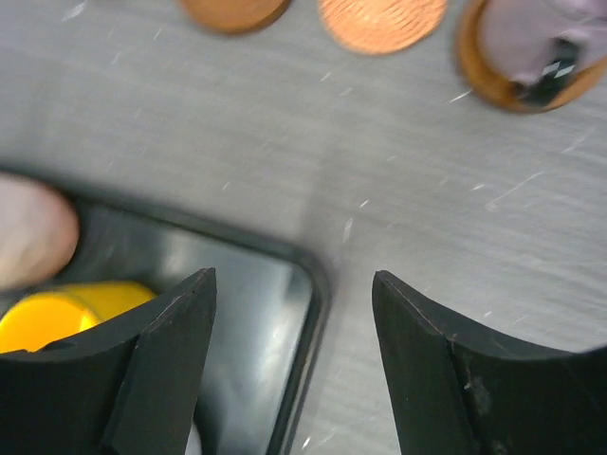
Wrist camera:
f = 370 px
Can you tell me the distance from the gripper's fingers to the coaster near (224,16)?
Close to 25.1 cm.
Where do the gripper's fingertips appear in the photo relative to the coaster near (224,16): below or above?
The gripper's fingertips appear below the coaster near (224,16) in the photo.
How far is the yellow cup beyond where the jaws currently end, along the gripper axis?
The yellow cup: 2.3 cm.
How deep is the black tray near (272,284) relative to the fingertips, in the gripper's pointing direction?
7.7 cm.
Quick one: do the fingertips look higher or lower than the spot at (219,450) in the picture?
In the picture, the fingertips appear higher than the spot at (219,450).
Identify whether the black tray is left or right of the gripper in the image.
Left, as far as I can tell.
